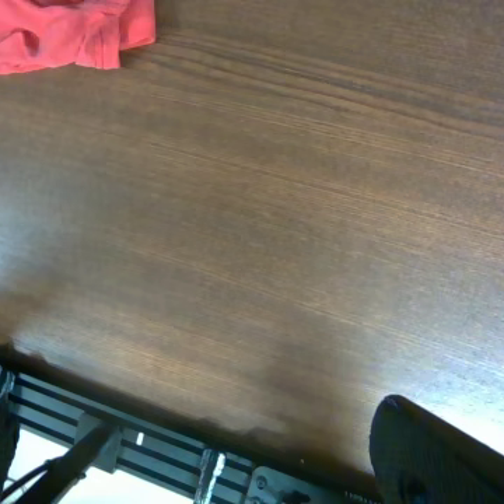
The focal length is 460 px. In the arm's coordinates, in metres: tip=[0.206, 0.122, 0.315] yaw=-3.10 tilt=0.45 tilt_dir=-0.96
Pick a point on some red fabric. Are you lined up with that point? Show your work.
Red fabric: at (25, 35)
Spot straight below the gripper: (283, 271)
Gap right in the image ≈ -0.244 m
Gap up in the image ≈ 0.221 m
Image right, in the arm's axes = (cos(yaw), sin(yaw)) = (cos(-3.10), sin(-3.10)) = (-0.999, -0.042)
Image up, in the arm's axes = (-sin(yaw), cos(yaw)) = (0.042, -0.999)
Move = gap right × image right + gap up × image up = -0.244 × (-0.999, -0.042) + 0.221 × (0.042, -0.999) = (0.253, -0.211) m
Target = tip + move = (0.206, 0.122) + (0.253, -0.211) = (0.459, -0.089) m
Length of the move = √(0.253² + (-0.211)²) = 0.329 m
Lined up (within 0.02 m)? 0.329 ≥ 0.02, so no
